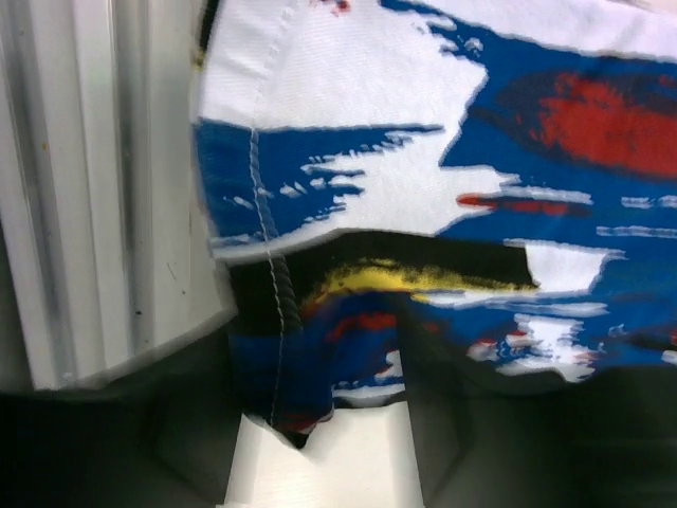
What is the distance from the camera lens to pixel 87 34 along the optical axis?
0.117m

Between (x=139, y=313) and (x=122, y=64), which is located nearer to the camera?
(x=122, y=64)

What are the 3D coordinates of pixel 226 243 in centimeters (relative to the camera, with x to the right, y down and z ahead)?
(-3.2, -0.4, 11.9)

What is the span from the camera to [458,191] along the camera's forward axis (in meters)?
0.139

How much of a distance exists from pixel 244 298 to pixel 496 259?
9.1 cm

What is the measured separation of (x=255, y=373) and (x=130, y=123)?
8.6cm

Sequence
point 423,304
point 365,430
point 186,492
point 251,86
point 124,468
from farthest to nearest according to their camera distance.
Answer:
point 365,430
point 423,304
point 251,86
point 186,492
point 124,468

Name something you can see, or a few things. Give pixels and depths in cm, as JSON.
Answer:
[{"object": "pale metal rail", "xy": [85, 212], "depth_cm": 14.7}, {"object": "hem", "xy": [286, 360], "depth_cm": 12.7}]

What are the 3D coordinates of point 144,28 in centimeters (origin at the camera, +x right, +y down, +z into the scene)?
(-5.5, -6.4, 11.5)

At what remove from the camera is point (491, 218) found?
14.6 centimetres

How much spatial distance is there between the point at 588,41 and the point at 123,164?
15.6 cm

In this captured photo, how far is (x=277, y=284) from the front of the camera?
0.403 feet

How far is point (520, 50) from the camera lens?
0.129 metres

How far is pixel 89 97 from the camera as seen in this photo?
12.4 centimetres

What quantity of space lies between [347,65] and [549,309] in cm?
12.5

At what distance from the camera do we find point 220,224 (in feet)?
0.385

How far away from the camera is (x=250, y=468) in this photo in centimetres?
20.5

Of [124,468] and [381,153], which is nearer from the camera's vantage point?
[124,468]
